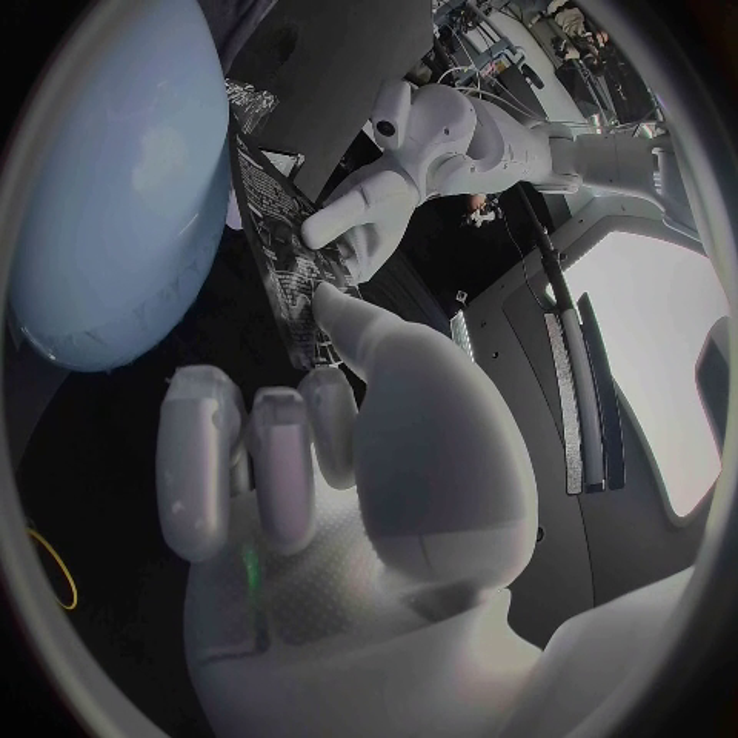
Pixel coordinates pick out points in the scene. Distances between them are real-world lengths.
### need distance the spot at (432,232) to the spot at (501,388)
6.5 feet

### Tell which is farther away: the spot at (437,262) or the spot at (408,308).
the spot at (437,262)

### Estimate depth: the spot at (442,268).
9.1 feet

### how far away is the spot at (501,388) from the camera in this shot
5.3 feet

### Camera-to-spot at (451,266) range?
9.0 feet

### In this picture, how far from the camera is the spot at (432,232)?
8.6 feet

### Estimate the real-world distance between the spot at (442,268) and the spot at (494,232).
2.9 feet

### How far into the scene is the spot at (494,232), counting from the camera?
7.7 feet

